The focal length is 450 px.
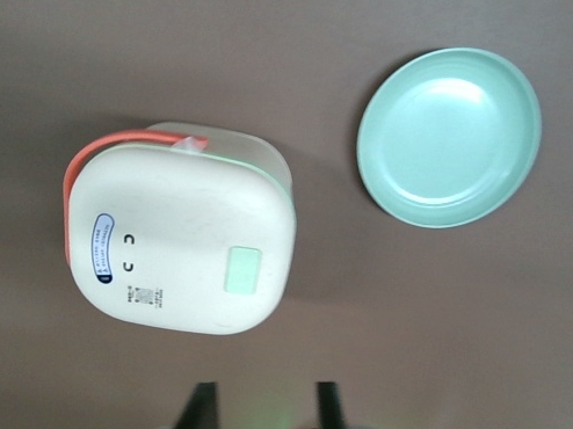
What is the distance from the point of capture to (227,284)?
1.241 ft

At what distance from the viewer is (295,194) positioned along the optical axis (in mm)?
544

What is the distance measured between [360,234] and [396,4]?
10.28 inches

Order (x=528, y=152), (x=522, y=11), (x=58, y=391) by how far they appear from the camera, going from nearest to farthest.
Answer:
(x=522, y=11), (x=528, y=152), (x=58, y=391)

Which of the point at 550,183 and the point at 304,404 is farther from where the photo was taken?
the point at 304,404

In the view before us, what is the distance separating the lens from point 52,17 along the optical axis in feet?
1.57

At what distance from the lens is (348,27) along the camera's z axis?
0.48m

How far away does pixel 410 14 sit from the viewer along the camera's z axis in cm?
47.3

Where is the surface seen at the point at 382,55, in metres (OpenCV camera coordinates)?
(0.103, -0.171, 0.487)

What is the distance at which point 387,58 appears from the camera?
48.8cm

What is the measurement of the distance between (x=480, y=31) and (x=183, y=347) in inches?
21.27

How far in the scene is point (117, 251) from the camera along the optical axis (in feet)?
1.21

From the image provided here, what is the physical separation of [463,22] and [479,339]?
1.357ft

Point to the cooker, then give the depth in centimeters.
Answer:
[183,240], 36.3 centimeters

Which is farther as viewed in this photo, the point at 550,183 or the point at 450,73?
the point at 550,183

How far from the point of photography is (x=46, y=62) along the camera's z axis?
1.624 ft

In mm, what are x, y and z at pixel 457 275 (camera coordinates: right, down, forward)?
(226, 81, 580)

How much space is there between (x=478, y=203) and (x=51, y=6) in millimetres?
515
